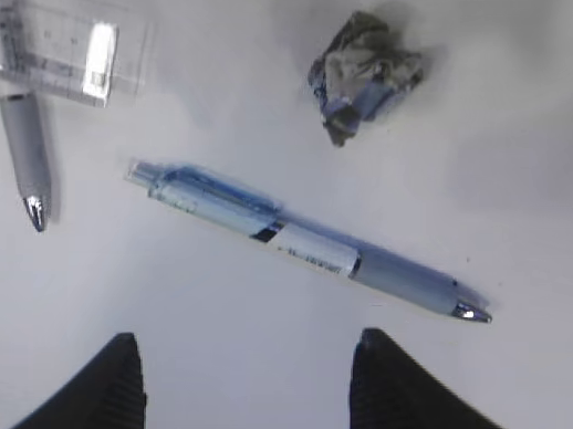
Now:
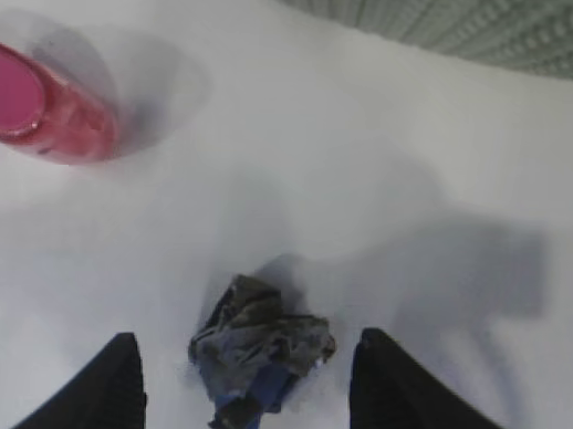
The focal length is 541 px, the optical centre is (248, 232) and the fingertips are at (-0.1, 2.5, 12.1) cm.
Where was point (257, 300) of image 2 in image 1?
[371, 31]
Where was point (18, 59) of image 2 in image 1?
out of view
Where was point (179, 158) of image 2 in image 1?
out of view
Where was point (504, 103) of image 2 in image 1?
out of view
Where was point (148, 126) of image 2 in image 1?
out of view
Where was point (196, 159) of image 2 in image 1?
out of view
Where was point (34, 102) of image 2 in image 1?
out of view
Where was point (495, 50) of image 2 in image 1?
out of view
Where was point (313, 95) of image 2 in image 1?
out of view
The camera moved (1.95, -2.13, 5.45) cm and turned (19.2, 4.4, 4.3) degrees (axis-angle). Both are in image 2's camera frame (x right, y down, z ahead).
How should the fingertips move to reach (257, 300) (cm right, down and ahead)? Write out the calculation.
Same point in image 1: (371, 31)
Lens distortion: small
Corrected for the turn = (371, 31) rotated by (-19.2, -4.4, -4.3) degrees = (314, 216)
Shift in y = 216 - 300 = -84 px
Pixels from centre = 216 - 232 = -16 px
Depth = (focal length * move down - pixels from centre * move ahead) / shift = (541 * (-2.13) - (-16) * 5.45) / (-84) = (-1152.33 - (-87.2)) / (-84) = -1065.13 / (-84) = 12.7 cm
Right of the camera = (x - centre x) * depth / focal length = (257 - 248) * 12.7 / 541 = 0.2 cm
Down from the camera = (y - centre y) * depth / focal length = (300 - 232) * 12.7 / 541 = 1.6 cm
Offset = (right, down, depth) - fingertips = (0.2, 1.6, 12.7) - (-0.1, 2.5, 12.1) = (0.3, -0.9, 0.6) cm
Between the fingers? maybe
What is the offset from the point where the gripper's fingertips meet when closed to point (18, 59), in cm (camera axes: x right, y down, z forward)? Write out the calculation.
Same point in image 1: out of view, so can't triangulate
Estimated depth ~ 11.3 cm
Right of the camera = (x - centre x) * depth / focal length = (18 - 248) * 11.3 / 541 = -4.8 cm
Down from the camera = (y - centre y) * depth / focal length = (59 - 232) * 11.3 / 541 = -3.6 cm
Offset = (right, down, depth) - fingertips = (-4.8, -3.6, 11.3) - (-0.1, 2.5, 12.1) = (-4.7, -6.1, -0.8) cm
Between the fingers? no
